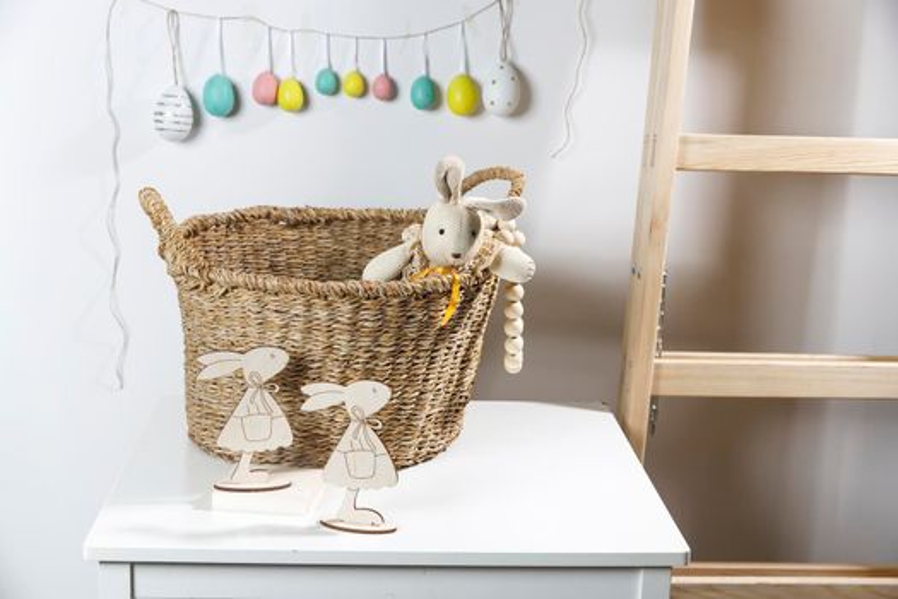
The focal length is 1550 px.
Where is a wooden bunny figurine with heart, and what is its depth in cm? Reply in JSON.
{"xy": [356, 450], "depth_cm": 161.9}
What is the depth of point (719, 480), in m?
2.222
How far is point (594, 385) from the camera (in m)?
2.182
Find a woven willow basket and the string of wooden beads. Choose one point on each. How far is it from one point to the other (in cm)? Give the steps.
Woven willow basket: pixel (325, 319), depth ≈ 165.1 cm
String of wooden beads: pixel (512, 305), depth ≈ 177.2 cm
Offset across the image ≈ 20.3 cm
Depth offset = 177.2 - 165.1 = 12.1 cm
Total distance = √(offset across the image² + depth offset²) = √(20.3² + 12.1²) = 23.6 cm
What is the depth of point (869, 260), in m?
2.136
